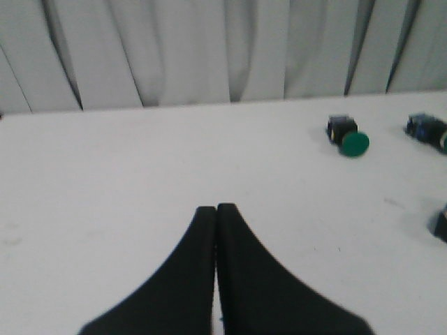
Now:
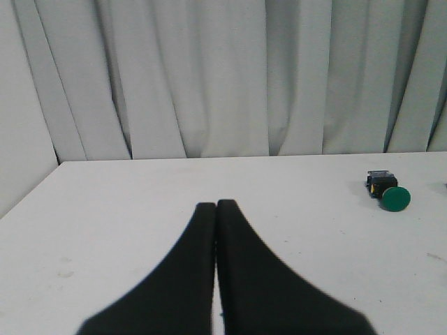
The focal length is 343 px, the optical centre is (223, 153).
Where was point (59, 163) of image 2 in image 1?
[2, 117]
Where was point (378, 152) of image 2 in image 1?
[339, 95]
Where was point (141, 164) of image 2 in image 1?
[92, 117]
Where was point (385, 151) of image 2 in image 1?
[346, 92]
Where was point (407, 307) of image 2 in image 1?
[363, 252]
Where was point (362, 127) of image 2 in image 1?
[325, 70]
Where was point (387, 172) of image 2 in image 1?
[347, 117]
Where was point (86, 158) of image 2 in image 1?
[30, 108]
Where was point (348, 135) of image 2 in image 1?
[311, 79]
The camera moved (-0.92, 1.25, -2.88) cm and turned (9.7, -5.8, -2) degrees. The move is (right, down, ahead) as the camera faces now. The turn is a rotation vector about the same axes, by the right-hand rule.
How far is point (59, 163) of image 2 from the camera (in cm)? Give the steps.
In image 1: (2, 117)
Lens distortion: small
Corrected for the turn = (2, 117) rotated by (-9.7, 5.8, 2) degrees = (50, 169)
Disparity in x = 50 − 59 = -9 px, too small to triangulate
Estimated depth ≈ 72.9 cm
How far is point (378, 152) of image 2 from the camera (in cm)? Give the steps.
In image 1: (339, 95)
Lens distortion: small
Corrected for the turn = (339, 95) rotated by (-9.7, 5.8, 2) degrees = (378, 157)
Disparity in y = 157 − 152 = 5 px, too small to triangulate
Estimated depth ≈ 68.5 cm
